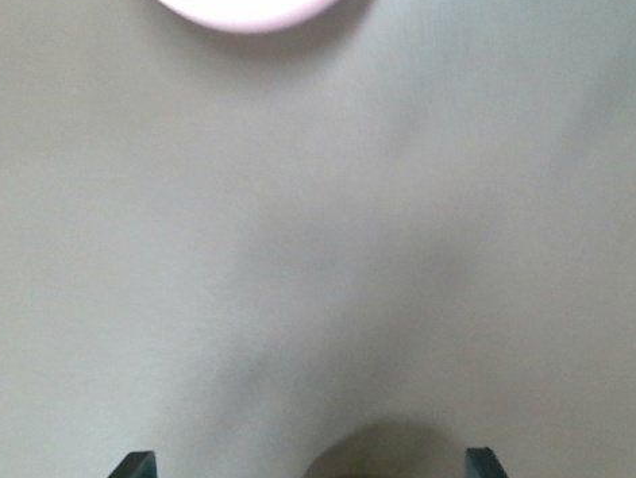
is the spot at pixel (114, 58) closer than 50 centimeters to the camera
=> Yes
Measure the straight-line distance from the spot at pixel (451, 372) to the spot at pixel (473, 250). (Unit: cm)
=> 7.9 centimeters
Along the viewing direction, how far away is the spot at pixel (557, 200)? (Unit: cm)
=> 28.9 centimeters
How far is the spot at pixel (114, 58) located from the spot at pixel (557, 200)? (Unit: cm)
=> 26.3 centimeters
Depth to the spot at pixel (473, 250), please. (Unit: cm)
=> 30.2 centimeters
